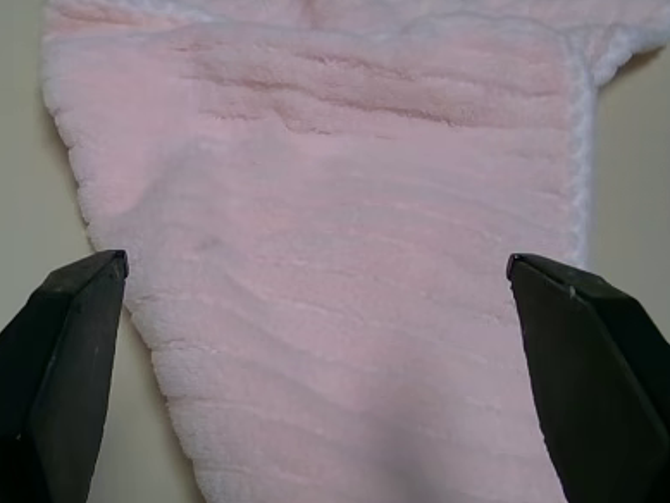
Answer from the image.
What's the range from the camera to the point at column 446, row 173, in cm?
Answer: Approx. 23.8 cm
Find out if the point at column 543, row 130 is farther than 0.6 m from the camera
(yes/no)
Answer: No
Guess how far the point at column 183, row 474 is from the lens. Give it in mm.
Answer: Approx. 171 mm
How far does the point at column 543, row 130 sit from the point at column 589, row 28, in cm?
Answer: Approx. 8.8 cm
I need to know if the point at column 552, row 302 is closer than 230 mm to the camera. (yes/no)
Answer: Yes
